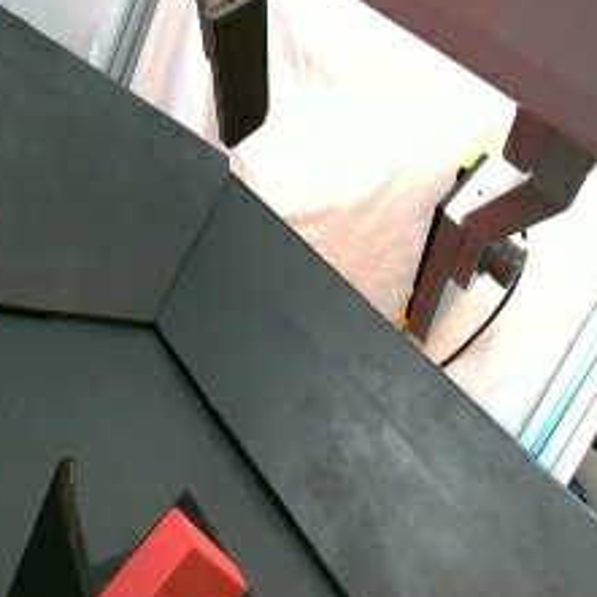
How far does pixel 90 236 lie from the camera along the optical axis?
0.427 metres

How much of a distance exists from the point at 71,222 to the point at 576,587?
0.515 meters

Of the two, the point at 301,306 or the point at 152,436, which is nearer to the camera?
the point at 152,436

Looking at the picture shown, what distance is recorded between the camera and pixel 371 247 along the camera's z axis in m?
0.593

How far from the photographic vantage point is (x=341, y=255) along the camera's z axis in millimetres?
603

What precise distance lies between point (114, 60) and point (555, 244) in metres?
0.867

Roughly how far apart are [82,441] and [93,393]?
0.166 ft

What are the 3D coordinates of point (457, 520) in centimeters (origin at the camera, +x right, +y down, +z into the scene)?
(14.3, 14.9, 37.9)

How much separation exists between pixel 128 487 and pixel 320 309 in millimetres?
260

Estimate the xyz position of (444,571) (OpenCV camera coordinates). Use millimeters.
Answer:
(123, 173, 357)

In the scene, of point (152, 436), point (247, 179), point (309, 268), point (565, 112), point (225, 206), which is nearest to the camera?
point (565, 112)

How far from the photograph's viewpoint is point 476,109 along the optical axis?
0.547m

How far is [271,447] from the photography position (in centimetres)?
41.1

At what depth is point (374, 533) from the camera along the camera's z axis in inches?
14.62

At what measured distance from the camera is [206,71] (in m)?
0.800

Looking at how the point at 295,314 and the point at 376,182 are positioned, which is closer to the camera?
the point at 295,314

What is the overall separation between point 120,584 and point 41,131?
0.353 metres

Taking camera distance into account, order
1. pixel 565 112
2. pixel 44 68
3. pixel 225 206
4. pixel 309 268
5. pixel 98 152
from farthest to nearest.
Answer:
pixel 225 206
pixel 309 268
pixel 98 152
pixel 44 68
pixel 565 112

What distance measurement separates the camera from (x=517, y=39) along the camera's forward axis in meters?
0.067

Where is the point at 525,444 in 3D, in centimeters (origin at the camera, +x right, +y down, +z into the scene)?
(24.7, 11.9, 46.0)

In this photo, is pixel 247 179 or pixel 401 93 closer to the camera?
pixel 401 93

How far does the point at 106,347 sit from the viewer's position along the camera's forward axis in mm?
415

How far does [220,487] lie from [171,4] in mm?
797
